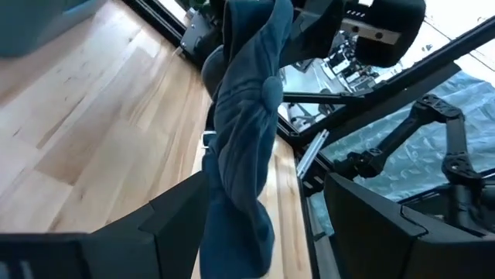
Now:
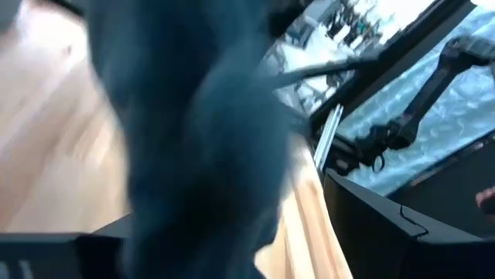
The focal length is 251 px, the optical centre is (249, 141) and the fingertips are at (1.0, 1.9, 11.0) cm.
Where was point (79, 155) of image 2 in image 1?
[133, 121]
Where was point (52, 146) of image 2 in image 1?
[118, 110]
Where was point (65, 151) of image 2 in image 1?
[125, 116]
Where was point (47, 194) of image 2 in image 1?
[110, 147]
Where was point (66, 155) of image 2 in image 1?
[125, 119]
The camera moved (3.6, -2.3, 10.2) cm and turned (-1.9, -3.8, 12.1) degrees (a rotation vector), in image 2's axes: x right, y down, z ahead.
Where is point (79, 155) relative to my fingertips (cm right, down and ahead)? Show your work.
Match in image 1: (133, 121)
Lens distortion: small
Corrected for the turn = (133, 121) rotated by (1.9, 3.8, -12.1) degrees = (150, 136)
Shift in x = 150 - 79 = 71 px
Pixels from centre = 150 - 249 = -99 px
Depth = (focal length × move right - pixels from centre × move ahead) / shift = (251 × 3.6 - (-99) × 10.2) / 71 = (903.6 - (-1009.8)) / 71 = 1913.4 / 71 = 26.9 cm
Right of the camera ≈ -18.4 cm
Down from the camera ≈ 1.5 cm
From the fingertips = (right, down, depth) - fingertips = (-18.4, 1.5, 26.9) - (1.0, 1.9, 11.0) = (-19.4, -0.4, 15.9) cm
Between the fingers? no
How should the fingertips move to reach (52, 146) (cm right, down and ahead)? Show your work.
Match in image 1: (118, 110)
Lens distortion: small
Corrected for the turn = (118, 110) rotated by (1.9, 3.8, -12.1) degrees = (134, 128)
Shift in x = 134 - 52 = 82 px
Pixels from centre = 134 - 249 = -115 px
Depth = (focal length × move right - pixels from centre × move ahead) / shift = (251 × 3.6 - (-115) × 10.2) / 82 = (903.6 - (-1173)) / 82 = 2076.6 / 82 = 25.3 cm
Right of the camera ≈ -20.1 cm
Down from the camera ≈ 0.5 cm
From the fingertips = (right, down, depth) - fingertips = (-20.1, 0.5, 25.3) - (1.0, 1.9, 11.0) = (-21.1, -1.4, 14.3) cm
Between the fingers? no
